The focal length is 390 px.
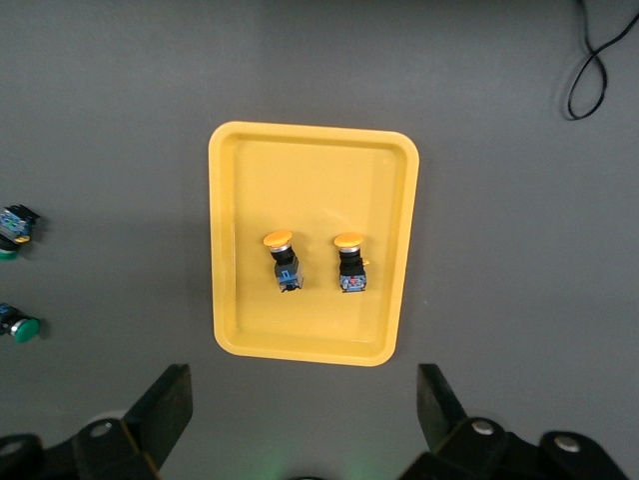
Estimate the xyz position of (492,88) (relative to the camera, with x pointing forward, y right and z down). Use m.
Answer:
(0.477, 0.212, -0.190)

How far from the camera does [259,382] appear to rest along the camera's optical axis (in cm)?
62.7

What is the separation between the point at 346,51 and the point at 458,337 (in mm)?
430

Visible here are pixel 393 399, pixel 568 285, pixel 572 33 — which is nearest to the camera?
pixel 572 33

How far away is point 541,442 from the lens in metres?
0.103

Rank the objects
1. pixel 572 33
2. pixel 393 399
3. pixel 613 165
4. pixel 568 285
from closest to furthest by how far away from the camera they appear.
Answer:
pixel 572 33 → pixel 613 165 → pixel 568 285 → pixel 393 399

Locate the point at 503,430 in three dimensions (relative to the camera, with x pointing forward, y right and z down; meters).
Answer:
(0.104, 0.049, 0.051)

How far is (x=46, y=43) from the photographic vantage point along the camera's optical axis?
1.627 ft

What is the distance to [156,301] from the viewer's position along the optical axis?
0.596 meters

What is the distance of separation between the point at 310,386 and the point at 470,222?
0.355m

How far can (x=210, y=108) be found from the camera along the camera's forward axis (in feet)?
1.661

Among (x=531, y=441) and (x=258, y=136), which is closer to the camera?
(x=258, y=136)

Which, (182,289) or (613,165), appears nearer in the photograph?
(613,165)

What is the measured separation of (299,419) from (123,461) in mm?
608

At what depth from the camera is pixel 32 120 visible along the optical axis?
52.7cm

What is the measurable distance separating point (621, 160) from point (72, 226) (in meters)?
0.763

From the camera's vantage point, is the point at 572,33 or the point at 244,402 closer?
the point at 572,33

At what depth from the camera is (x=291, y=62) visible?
484 mm

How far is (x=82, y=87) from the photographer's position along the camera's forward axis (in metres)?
0.509

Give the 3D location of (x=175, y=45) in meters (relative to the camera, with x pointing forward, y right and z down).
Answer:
(0.486, -0.187, -0.249)

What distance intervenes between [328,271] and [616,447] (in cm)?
54.9

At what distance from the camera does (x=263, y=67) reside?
0.487 metres

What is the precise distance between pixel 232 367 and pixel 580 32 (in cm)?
65.9
